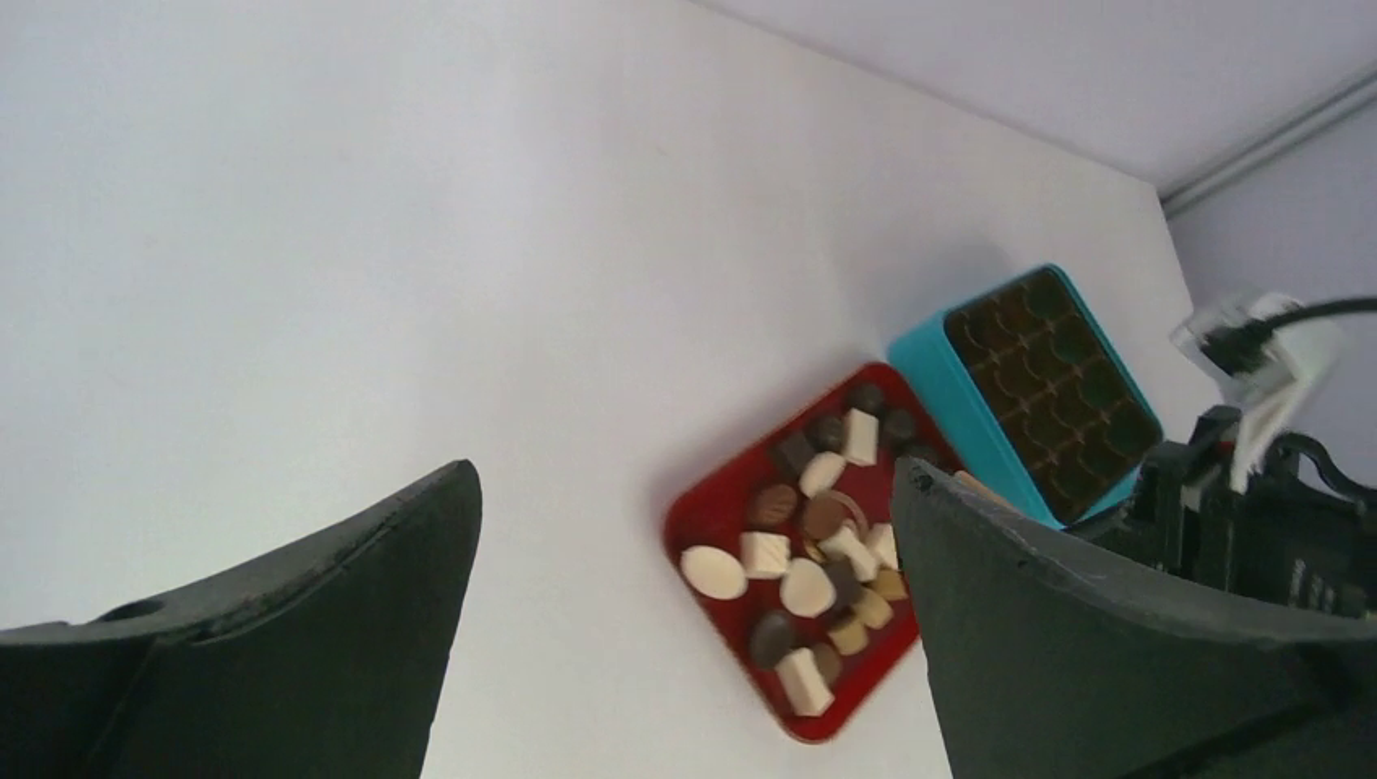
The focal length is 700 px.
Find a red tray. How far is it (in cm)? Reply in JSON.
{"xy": [705, 520], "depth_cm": 43.3}
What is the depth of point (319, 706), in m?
0.08
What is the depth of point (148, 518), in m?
0.32
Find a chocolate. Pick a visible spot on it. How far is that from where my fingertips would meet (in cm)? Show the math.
Where the fingertips would meet: at (684, 476), depth ≈ 14.9 cm
Chocolate: at (772, 633), depth ≈ 40.4 cm
Ahead = object depth - fingertip depth = 40.4 - 14.9 = 25.5 cm
Right of the fingertips ≈ 4.8 cm
Down from the fingertips ≈ 12.2 cm
Straight-line distance = sqrt(ahead^2 + right^2 + down^2) = sqrt(25.5^2 + 4.8^2 + 12.2^2) = 28.7 cm
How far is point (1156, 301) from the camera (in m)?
0.76
